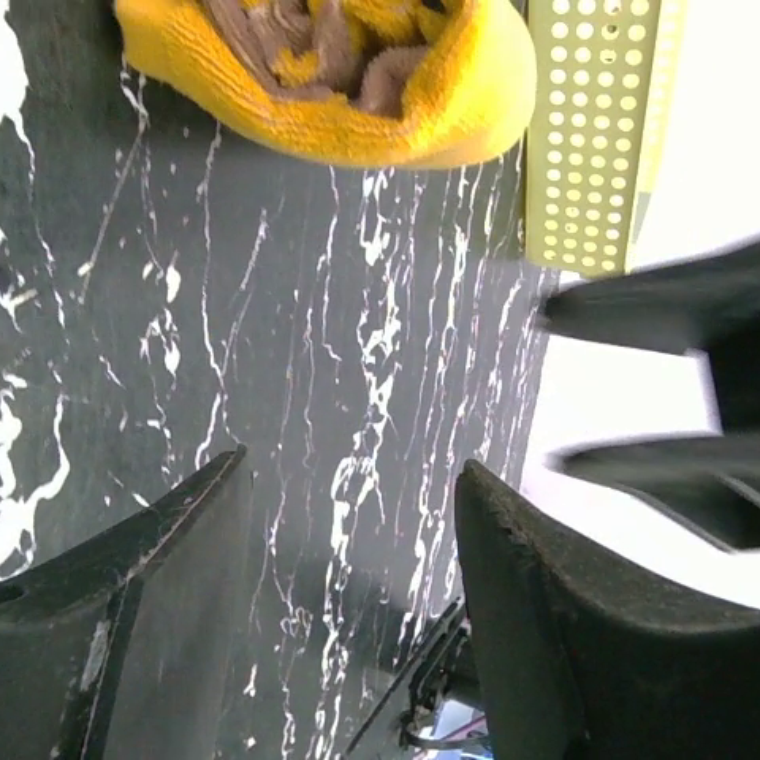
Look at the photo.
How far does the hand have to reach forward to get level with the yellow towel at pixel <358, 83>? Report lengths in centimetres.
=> 6 cm.
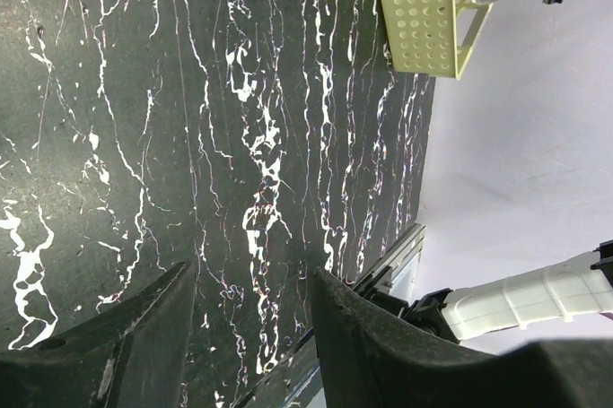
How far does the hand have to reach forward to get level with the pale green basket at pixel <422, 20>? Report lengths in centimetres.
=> 38 cm.
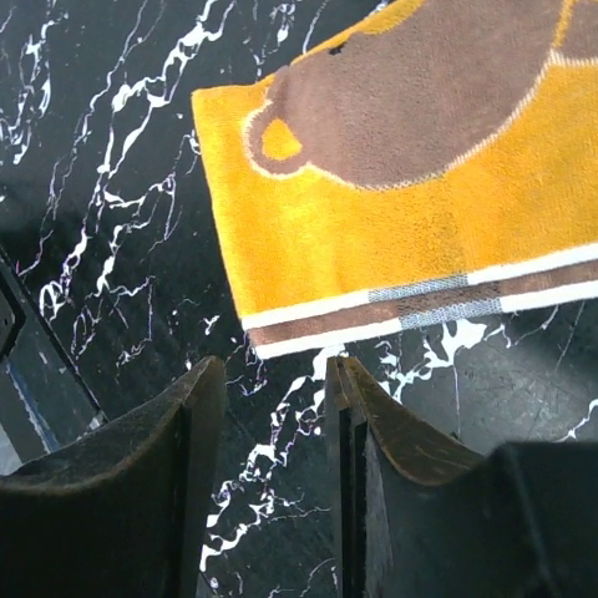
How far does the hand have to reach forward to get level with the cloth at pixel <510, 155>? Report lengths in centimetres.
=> 9 cm.
